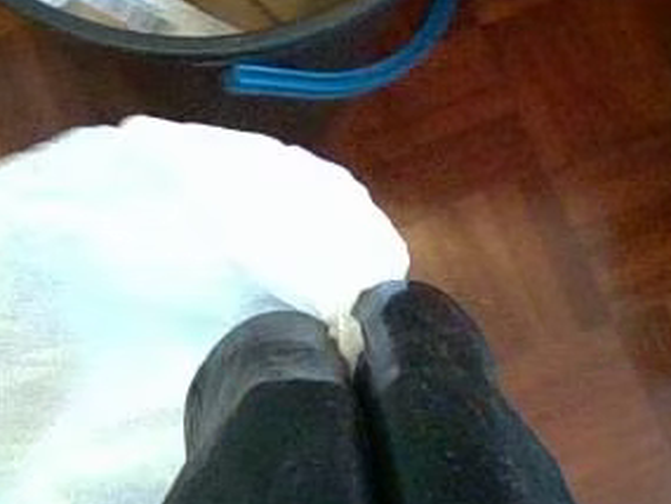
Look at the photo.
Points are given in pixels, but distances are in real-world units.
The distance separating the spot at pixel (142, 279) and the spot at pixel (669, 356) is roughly 26 inches.
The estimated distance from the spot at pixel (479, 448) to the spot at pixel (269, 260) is 2 inches.
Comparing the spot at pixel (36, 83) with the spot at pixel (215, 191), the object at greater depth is the spot at pixel (36, 83).
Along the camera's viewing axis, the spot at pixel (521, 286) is 28 inches out.
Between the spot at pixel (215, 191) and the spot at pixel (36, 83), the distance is 25 inches.
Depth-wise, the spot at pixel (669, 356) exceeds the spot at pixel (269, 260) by 23 inches.
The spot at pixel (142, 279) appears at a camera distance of 4 inches.
